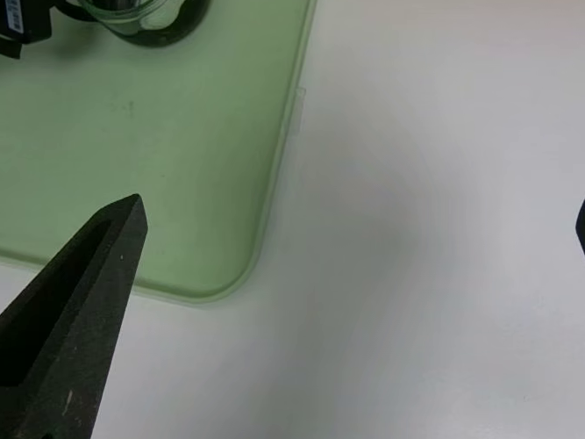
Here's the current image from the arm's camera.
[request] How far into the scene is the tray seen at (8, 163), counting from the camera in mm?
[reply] ~384 millimeters
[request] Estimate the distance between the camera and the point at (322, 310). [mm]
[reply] ~319 millimeters
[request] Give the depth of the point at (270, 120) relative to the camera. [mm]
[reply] ~350 millimeters
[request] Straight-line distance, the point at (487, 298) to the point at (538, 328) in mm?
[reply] ~30 millimeters
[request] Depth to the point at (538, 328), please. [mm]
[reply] ~292 millimeters
